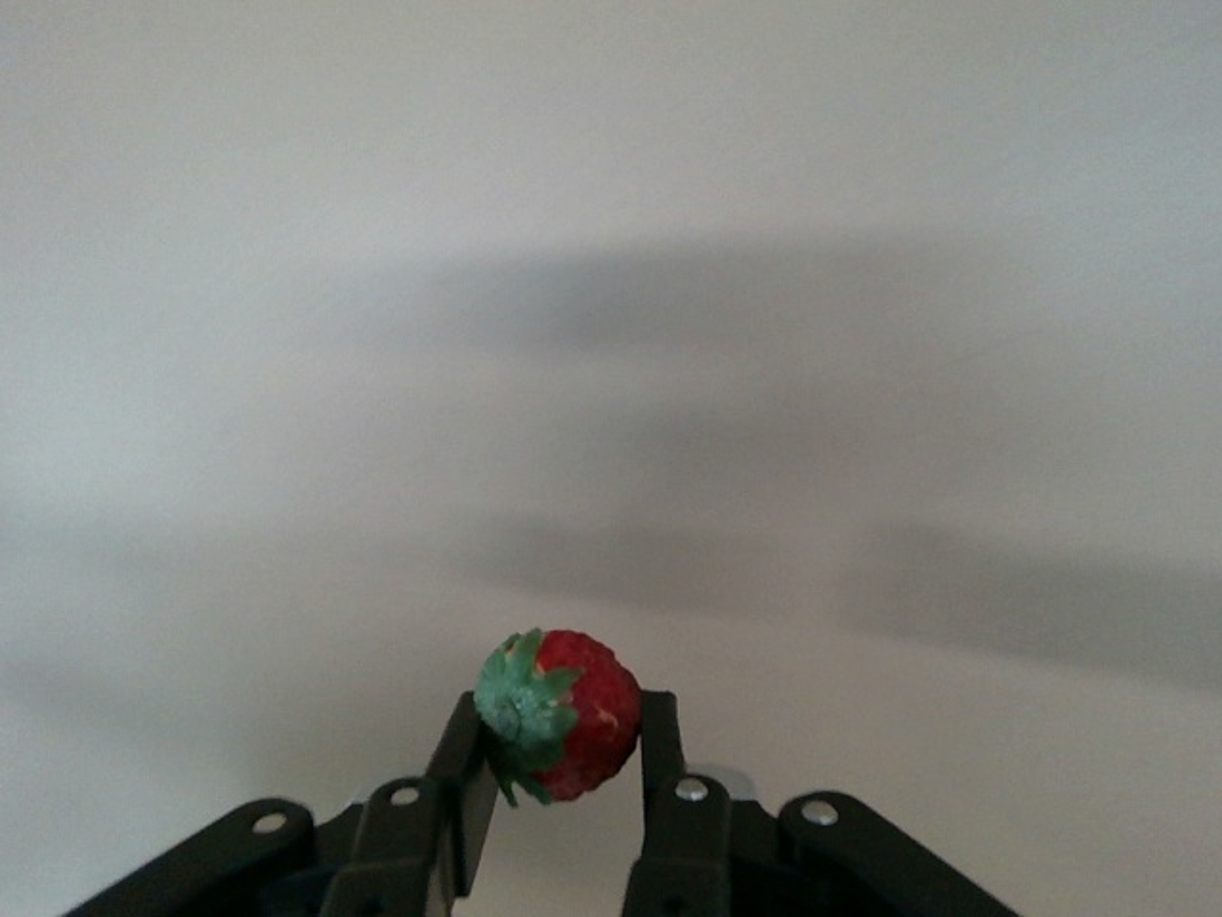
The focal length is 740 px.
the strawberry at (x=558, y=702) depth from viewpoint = 14.2 cm
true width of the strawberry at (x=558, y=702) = 3.0 cm
